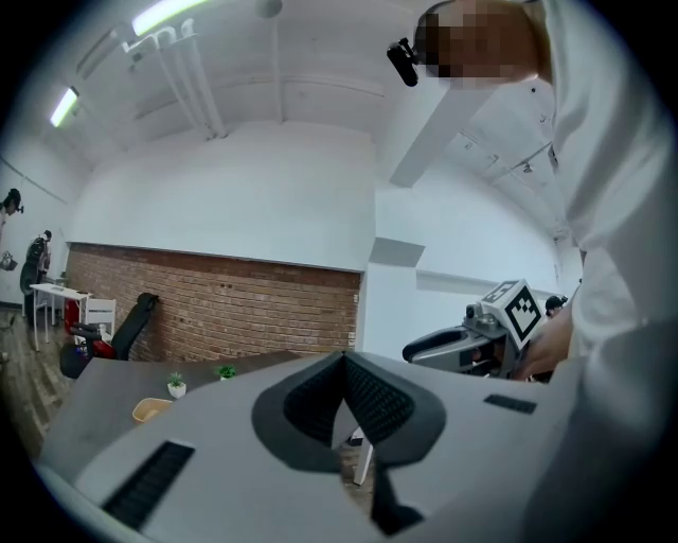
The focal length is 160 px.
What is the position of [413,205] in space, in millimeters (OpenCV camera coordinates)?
(595, -543, 1155)

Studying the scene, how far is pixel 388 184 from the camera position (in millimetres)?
1156

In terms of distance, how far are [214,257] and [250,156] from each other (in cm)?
103.1

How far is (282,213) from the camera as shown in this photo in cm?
118.7

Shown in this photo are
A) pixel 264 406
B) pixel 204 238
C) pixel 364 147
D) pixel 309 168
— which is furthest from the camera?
pixel 364 147

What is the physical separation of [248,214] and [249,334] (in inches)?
37.76

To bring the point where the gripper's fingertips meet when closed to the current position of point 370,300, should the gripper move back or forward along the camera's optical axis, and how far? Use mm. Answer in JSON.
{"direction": "forward", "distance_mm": 1008}

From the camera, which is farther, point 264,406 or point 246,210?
point 246,210

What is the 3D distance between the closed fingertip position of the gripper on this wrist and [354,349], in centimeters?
126.4

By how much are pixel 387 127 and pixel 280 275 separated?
166.3cm

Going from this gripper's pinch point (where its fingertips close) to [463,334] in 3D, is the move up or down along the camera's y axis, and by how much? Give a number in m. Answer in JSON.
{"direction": "down", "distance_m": 0.042}

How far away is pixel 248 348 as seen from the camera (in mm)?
1091

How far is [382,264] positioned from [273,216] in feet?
3.06

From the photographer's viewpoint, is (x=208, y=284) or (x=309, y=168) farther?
(x=309, y=168)

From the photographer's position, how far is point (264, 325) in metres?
1.15

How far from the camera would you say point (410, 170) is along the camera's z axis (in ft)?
3.32

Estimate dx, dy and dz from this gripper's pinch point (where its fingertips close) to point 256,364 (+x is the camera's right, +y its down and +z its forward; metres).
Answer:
(-0.490, 0.482, 0.682)

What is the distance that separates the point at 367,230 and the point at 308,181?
0.67 meters

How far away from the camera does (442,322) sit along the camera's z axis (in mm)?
1370

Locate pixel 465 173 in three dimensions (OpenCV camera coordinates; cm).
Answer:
(180.0, -142.1, 169.9)

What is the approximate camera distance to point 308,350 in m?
1.17

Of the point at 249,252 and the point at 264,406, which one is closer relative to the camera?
the point at 264,406

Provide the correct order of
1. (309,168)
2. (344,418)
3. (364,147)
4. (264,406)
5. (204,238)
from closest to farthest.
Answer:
1. (264,406)
2. (344,418)
3. (204,238)
4. (309,168)
5. (364,147)

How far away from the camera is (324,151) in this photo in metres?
1.37

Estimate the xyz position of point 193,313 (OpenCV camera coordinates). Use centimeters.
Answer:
(-124.4, 34.7, 105.0)

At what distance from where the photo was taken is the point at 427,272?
4.205 feet

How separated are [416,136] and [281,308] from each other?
4.986 ft
